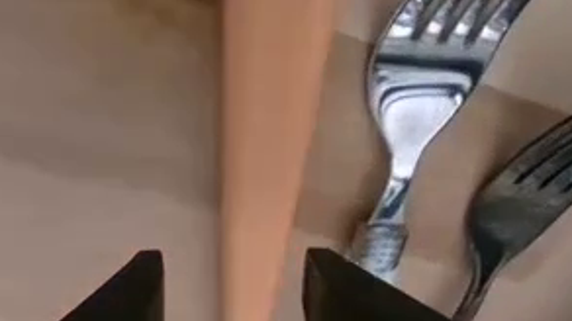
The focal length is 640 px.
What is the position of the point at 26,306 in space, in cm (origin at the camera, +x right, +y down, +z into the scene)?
(-6.1, 3.5, 14.3)

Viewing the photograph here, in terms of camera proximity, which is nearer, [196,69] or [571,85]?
[196,69]

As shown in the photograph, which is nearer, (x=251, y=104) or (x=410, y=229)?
(x=251, y=104)

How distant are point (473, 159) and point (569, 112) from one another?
0.021 meters

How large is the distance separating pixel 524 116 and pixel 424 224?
3.2 cm

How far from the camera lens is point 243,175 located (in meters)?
0.127

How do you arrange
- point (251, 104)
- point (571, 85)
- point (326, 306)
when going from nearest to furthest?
1. point (326, 306)
2. point (251, 104)
3. point (571, 85)

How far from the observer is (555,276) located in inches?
6.95

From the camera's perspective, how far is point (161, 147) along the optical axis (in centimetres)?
12.6

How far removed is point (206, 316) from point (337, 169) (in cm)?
5.1

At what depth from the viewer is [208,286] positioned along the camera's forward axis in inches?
5.97

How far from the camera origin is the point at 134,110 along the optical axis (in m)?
0.120

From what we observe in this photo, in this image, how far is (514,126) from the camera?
14.3cm

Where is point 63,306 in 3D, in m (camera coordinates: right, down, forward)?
(-0.053, 0.035, 0.145)

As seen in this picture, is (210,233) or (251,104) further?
(210,233)

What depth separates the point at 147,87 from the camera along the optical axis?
11.8 centimetres

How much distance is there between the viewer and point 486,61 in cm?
13.0

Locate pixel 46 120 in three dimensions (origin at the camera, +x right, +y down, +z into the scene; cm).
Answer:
(-4.6, -0.8, 11.6)

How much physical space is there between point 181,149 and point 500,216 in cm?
7.7

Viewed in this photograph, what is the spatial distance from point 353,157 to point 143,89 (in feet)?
0.156

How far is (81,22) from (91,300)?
5.1 centimetres

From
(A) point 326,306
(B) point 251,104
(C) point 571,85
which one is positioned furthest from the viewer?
(C) point 571,85

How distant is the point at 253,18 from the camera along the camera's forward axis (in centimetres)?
10.9
